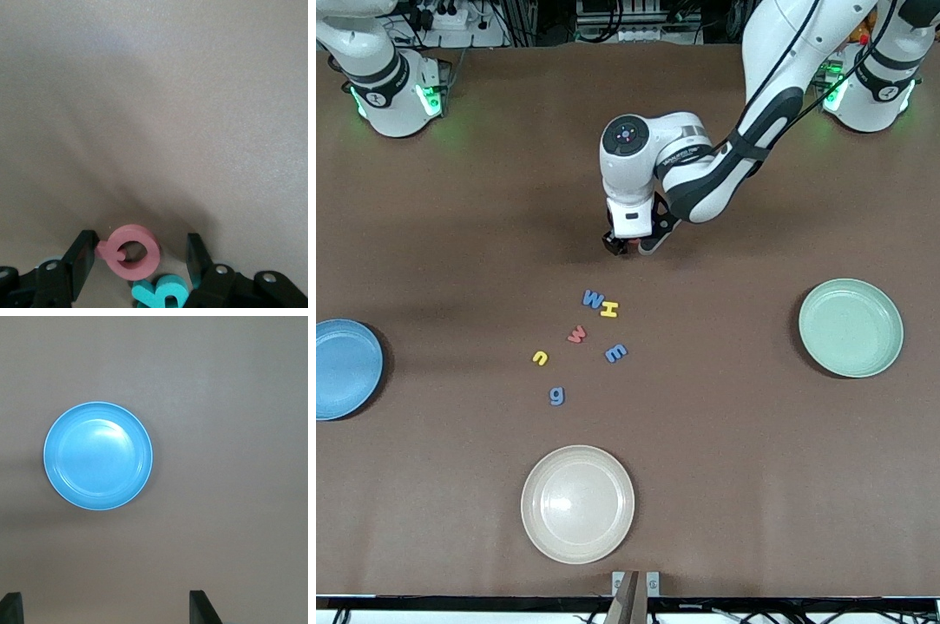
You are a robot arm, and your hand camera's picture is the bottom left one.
[request] Should you shift left or right to be lined up with the blue plate located at <98, 456>?
[reply] left
[request] Where is the blue plate located at <98, 456> vertically relative to where my hand is pointing, in the wrist camera image? Spell it out.
[reply] up by three inches
[request] What's the z-distance of the blue plate located at <98, 456> from the camera? Spell it out.
[reply] twenty-one inches
